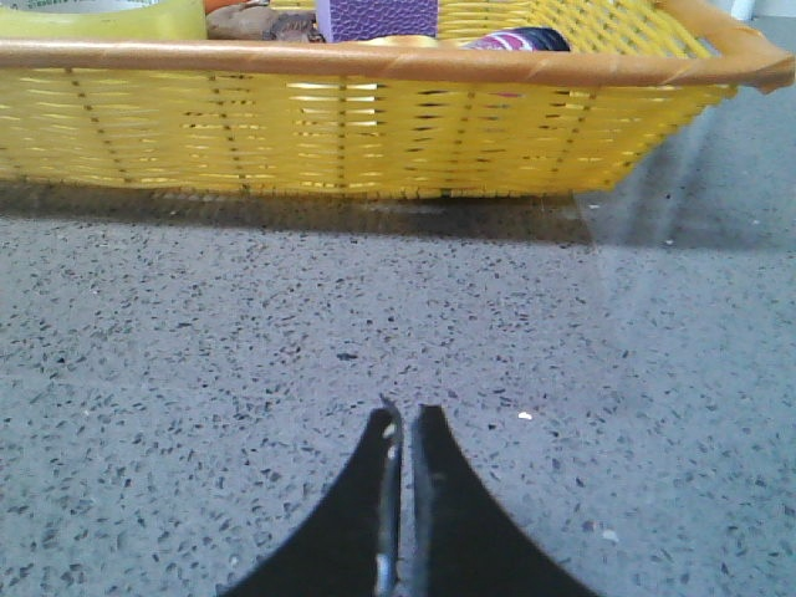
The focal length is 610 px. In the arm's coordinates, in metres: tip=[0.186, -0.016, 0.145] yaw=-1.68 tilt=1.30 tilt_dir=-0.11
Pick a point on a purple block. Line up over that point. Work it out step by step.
Purple block: at (343, 19)
Spot straight below the gripper: (404, 563)
Gap right in the picture ~ -0.027 m
Gap up in the picture ~ 0.269 m
Picture right, in the arm's axes = (cos(yaw), sin(yaw)) = (cos(-1.68), sin(-1.68)) = (-0.109, -0.994)
Picture up, in the arm's axes = (-sin(yaw), cos(yaw)) = (0.994, -0.109)
Move = gap right * picture right + gap up * picture up = -0.027 * (-0.109, -0.994) + 0.269 * (0.994, -0.109) = (0.270, -0.002) m
Goal = tip + move = (0.186, -0.016) + (0.270, -0.002) = (0.456, -0.018) m
Distance to move = sqrt(0.270**2 + (-0.002)**2) = 0.270 m
Lined up already (within 0.02 m)? 0.270 >= 0.02, so no
